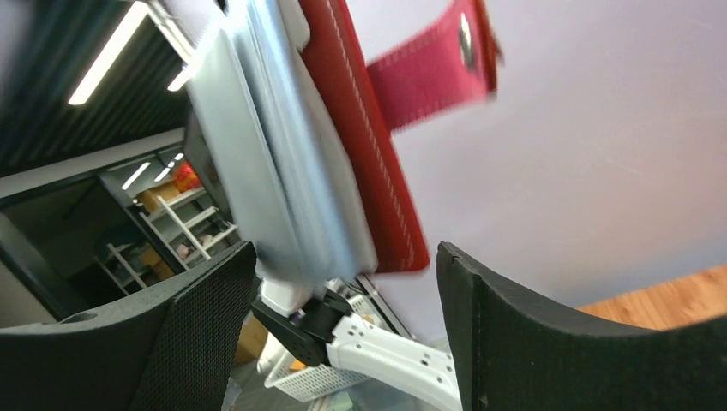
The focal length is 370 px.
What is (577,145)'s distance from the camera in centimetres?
57.2

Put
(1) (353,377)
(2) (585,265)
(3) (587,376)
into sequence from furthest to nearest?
(1) (353,377)
(2) (585,265)
(3) (587,376)

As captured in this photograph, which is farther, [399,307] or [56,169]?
[56,169]

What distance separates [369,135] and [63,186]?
15.404 feet

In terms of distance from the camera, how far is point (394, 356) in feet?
1.504

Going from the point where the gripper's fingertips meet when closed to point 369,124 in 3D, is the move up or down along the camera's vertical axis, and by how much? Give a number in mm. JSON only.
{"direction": "up", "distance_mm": 44}

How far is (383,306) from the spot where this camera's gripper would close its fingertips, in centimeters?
67.9

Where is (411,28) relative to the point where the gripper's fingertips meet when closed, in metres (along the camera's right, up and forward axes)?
(0.086, 0.290, 0.419)

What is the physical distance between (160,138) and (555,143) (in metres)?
4.975

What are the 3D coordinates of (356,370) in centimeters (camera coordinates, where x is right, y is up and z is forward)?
(-0.5, -22.0, 48.3)

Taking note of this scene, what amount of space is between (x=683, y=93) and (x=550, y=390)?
635mm

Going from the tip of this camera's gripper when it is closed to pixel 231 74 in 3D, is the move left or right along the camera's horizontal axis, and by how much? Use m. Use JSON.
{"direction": "left", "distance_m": 0.038}

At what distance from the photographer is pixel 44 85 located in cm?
266.4

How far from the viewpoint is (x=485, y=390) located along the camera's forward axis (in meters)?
0.093

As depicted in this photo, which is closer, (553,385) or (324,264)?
(553,385)

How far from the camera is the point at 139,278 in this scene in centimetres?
420.6

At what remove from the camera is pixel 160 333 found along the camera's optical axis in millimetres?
79

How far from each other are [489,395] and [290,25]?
0.379 feet

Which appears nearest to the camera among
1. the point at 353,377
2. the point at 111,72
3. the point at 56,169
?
the point at 353,377

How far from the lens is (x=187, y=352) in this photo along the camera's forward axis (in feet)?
0.301

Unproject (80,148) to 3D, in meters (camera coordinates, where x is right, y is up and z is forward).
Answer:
(-2.864, 0.562, 3.734)

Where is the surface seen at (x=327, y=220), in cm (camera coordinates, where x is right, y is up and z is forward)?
(-1.0, -0.5, 11.7)

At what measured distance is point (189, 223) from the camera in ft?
13.757

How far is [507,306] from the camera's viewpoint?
0.083 m

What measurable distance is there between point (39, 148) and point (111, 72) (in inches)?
41.19

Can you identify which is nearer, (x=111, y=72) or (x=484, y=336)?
(x=484, y=336)

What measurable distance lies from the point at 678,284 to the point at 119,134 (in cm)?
471.2
